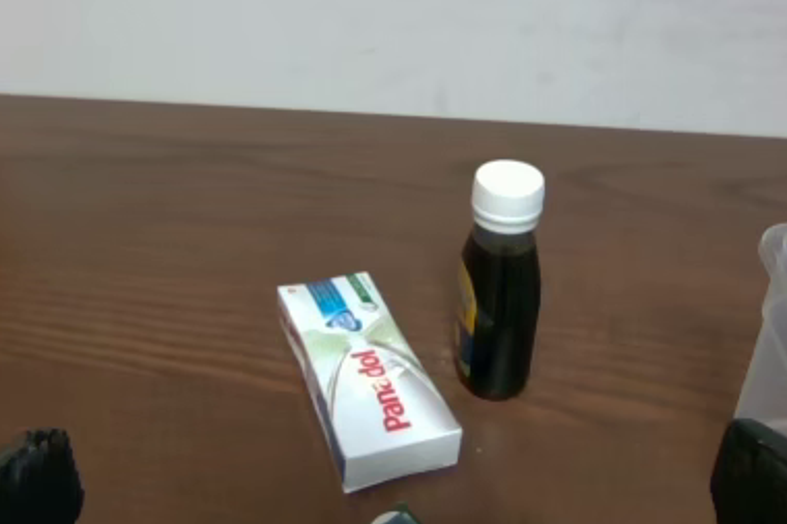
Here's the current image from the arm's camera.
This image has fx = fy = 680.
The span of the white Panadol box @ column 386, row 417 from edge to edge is 5 cm.
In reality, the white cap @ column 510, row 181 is 3 cm wide.
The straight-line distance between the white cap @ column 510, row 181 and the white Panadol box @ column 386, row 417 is 11 cm.
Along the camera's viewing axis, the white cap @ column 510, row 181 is 28 cm out.
